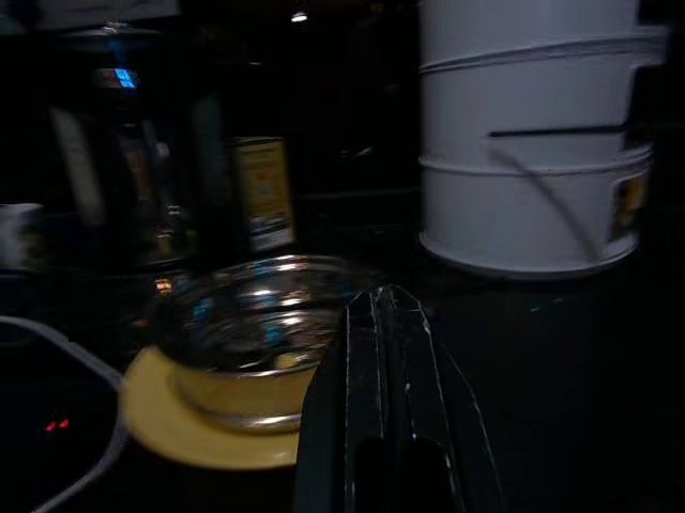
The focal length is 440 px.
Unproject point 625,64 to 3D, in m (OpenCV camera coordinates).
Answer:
(0.246, -0.169, 0.389)

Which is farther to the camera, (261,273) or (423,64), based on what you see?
(423,64)

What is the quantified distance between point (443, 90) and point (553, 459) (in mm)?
350

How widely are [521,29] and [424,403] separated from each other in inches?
16.07

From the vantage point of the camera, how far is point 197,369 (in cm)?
24.4

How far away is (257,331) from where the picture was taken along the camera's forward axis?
31.0 cm

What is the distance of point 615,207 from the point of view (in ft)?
1.402

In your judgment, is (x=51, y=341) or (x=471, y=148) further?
(x=471, y=148)

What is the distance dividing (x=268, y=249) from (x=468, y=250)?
0.253 metres

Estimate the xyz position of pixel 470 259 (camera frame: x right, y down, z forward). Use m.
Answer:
(0.127, 0.005, 0.459)

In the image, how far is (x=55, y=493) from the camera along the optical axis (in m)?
0.228

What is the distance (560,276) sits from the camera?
1.421 ft

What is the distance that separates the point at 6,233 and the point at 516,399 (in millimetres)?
608

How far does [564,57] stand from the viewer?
382 millimetres

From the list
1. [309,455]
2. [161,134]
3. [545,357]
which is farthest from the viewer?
[161,134]

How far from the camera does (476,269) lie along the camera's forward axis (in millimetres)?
454

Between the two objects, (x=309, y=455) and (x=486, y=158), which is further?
(x=486, y=158)

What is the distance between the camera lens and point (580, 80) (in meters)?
0.387

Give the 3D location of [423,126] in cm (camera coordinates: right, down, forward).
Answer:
(8.4, -14.4, 49.4)

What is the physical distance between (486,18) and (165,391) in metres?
0.401

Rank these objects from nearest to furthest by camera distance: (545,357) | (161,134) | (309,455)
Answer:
1. (309,455)
2. (545,357)
3. (161,134)

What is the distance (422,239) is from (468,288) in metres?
0.129

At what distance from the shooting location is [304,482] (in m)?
0.061
